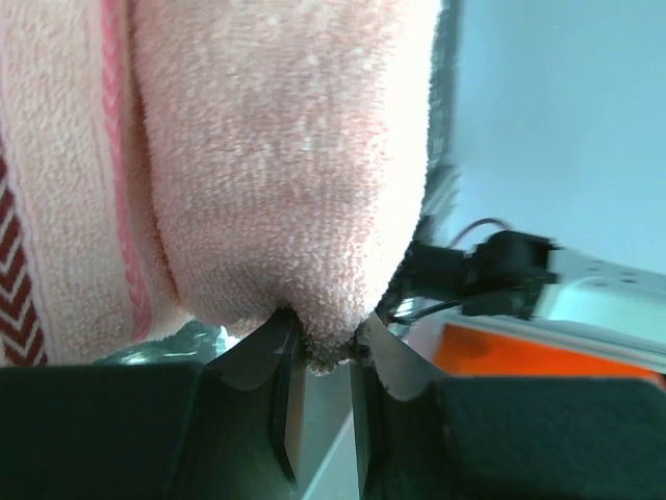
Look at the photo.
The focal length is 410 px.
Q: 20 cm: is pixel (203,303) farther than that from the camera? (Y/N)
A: N
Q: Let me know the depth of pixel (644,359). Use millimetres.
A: 598
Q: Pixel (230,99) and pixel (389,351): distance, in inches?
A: 3.0
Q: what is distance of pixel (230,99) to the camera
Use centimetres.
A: 10.8
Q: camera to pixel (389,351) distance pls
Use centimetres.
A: 9.1
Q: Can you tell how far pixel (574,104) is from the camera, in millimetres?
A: 596
